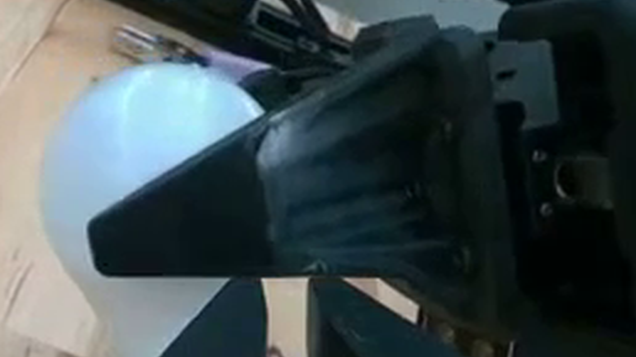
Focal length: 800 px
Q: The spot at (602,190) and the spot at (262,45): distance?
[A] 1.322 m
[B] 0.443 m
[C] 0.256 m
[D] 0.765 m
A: B
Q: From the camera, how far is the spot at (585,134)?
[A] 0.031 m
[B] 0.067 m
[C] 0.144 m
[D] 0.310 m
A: C
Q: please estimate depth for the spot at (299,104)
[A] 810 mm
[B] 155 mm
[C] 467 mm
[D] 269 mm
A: B
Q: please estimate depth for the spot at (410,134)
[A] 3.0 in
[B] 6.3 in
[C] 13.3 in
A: B
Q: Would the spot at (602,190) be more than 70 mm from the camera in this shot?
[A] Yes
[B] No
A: A
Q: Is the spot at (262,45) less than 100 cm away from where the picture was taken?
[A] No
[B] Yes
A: B
